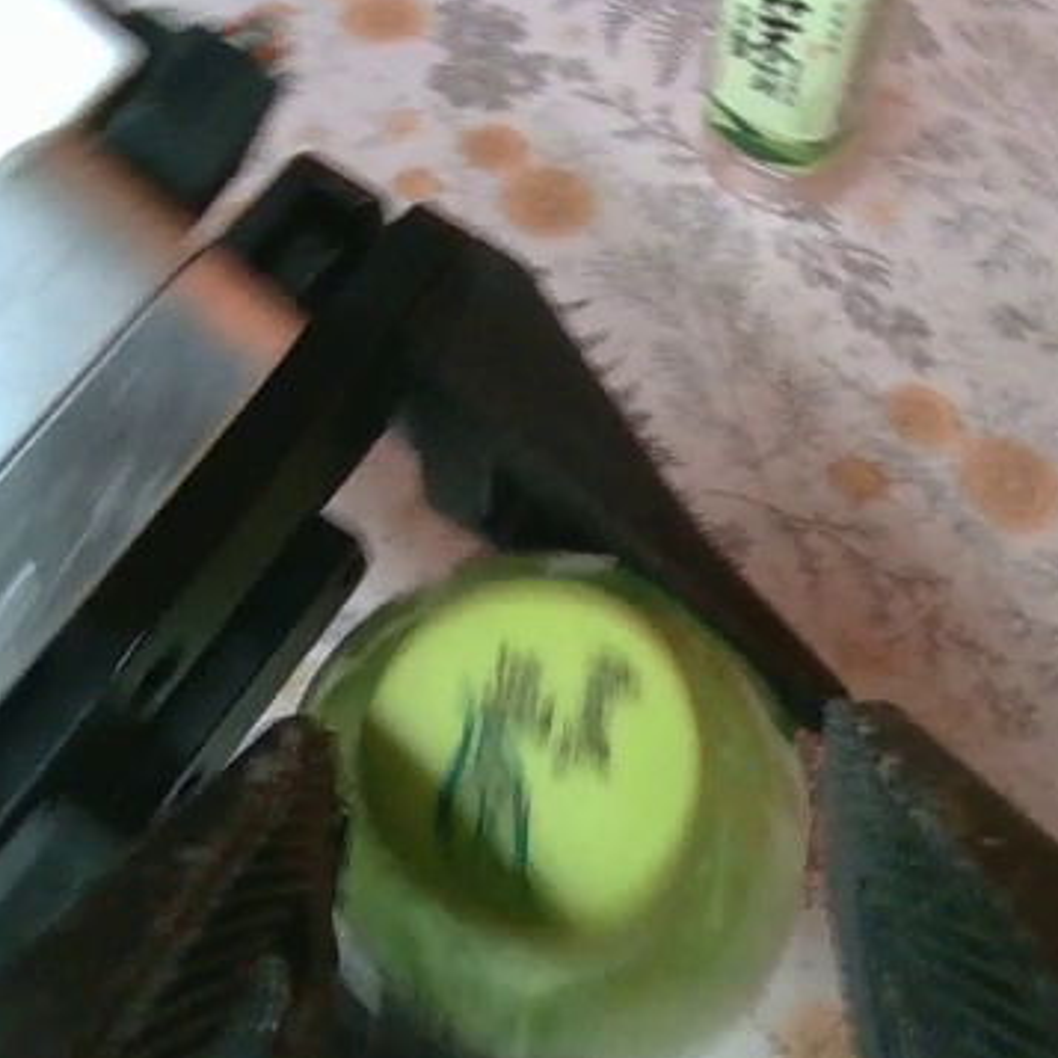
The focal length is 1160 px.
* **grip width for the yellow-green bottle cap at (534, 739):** 2.8cm
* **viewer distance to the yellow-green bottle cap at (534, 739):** 9.3cm
